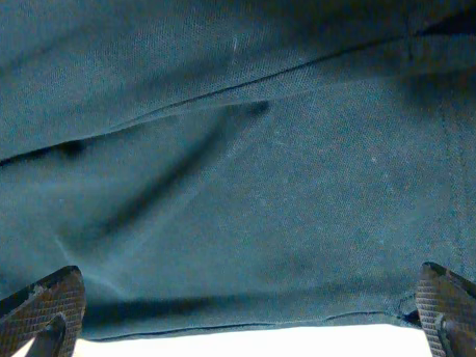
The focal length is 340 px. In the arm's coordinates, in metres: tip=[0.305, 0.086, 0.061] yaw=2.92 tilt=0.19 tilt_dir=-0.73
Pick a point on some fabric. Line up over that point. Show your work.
Fabric: pixel (219, 142)
Going straight down, the gripper lands at: (273, 190)
Offset right in the image ≈ -0.026 m
Offset up in the image ≈ 0.023 m
Image right, in the arm's axes = (cos(yaw), sin(yaw)) = (cos(2.92), sin(2.92)) = (-0.976, 0.220)
Image up, in the arm's axes = (-sin(yaw), cos(yaw)) = (-0.220, -0.976)
Move = offset right × image right + offset up × image up = -0.026 × (-0.976, 0.220) + 0.023 × (-0.220, -0.976) = (0.020, -0.028) m
New position = tip + move = (0.305, 0.086) + (0.020, -0.028) = (0.325, 0.058) m
Length of the move = √(0.020² + (-0.028)²) = 0.034 m
Lined up before moving (within 0.02 m)? 0.034 ≥ 0.02, so no
